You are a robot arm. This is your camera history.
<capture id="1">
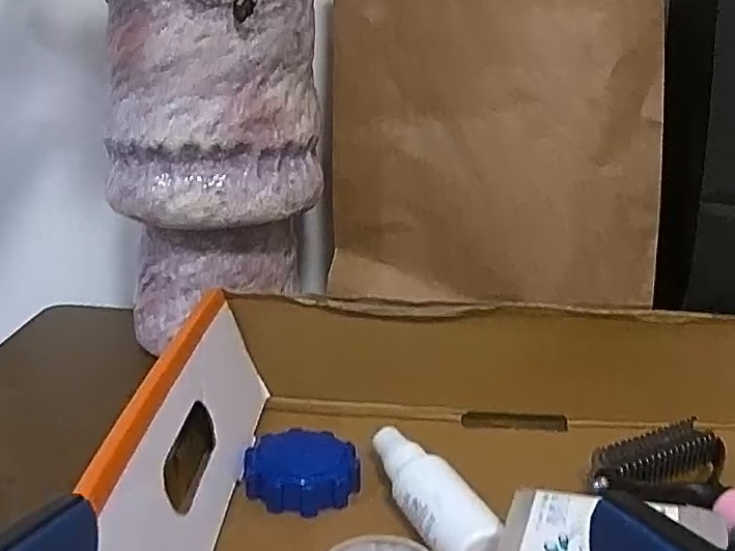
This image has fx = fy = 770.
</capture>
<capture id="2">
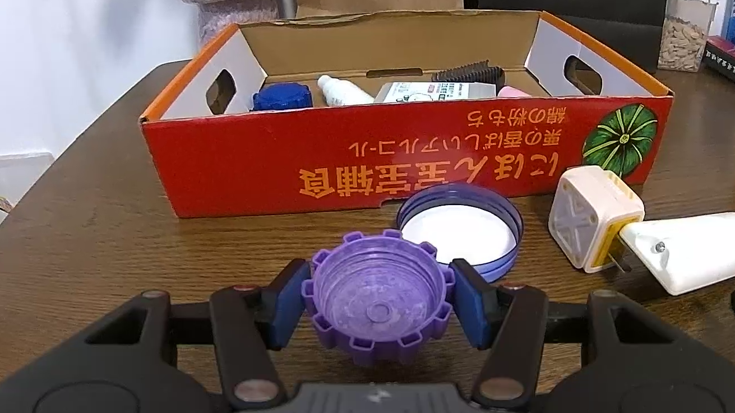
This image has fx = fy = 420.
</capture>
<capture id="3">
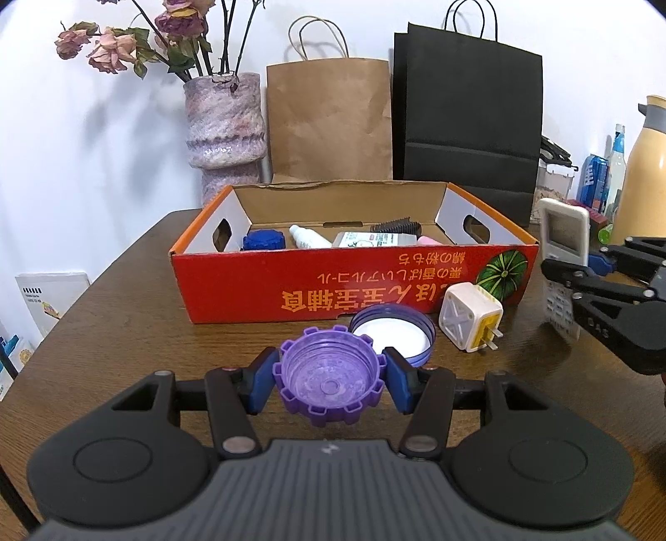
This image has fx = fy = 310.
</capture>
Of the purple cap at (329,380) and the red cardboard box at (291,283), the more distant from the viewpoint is the red cardboard box.
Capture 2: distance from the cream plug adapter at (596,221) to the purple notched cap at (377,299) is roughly 11.2 centimetres
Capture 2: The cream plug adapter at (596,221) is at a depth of 17.7 centimetres.
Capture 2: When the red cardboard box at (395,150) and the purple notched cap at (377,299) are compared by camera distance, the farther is the red cardboard box.
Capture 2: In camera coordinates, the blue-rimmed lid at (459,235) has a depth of 22.1 centimetres.
